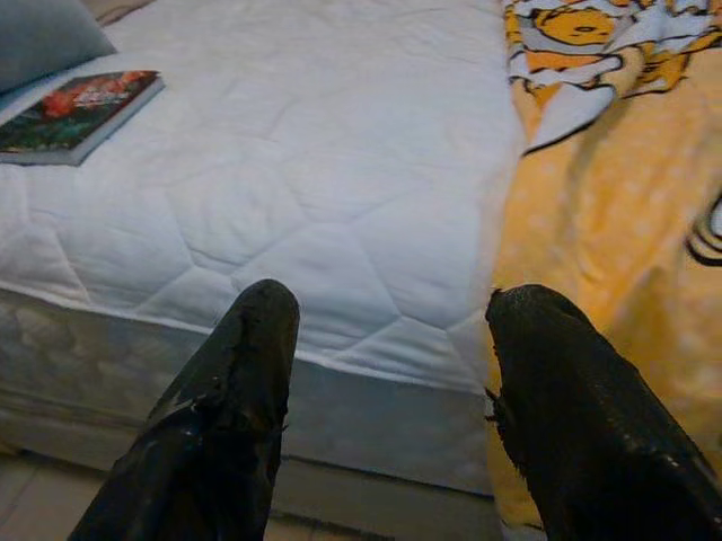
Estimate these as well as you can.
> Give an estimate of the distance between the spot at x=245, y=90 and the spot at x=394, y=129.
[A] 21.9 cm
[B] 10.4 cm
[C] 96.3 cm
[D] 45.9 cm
[A] 21.9 cm
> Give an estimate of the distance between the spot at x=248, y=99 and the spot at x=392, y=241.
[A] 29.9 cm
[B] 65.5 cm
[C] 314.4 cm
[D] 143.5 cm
[A] 29.9 cm
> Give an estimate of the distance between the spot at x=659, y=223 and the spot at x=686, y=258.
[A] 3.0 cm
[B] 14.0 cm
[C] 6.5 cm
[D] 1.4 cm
[A] 3.0 cm
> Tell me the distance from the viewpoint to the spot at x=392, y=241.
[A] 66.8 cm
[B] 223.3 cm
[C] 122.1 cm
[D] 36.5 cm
[D] 36.5 cm
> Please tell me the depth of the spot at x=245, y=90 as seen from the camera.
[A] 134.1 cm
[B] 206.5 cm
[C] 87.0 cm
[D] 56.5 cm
[D] 56.5 cm
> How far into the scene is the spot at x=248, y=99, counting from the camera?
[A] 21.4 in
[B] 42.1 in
[A] 21.4 in
